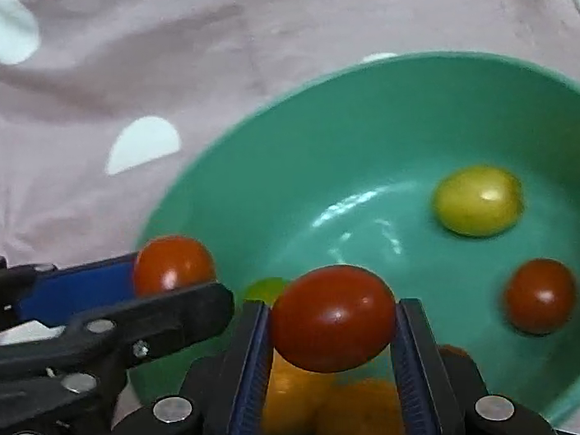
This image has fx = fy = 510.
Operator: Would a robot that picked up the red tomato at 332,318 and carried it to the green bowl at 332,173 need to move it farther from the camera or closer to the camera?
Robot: farther
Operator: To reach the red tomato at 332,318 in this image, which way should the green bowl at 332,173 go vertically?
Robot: down
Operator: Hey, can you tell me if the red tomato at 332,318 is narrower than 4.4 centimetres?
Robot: yes
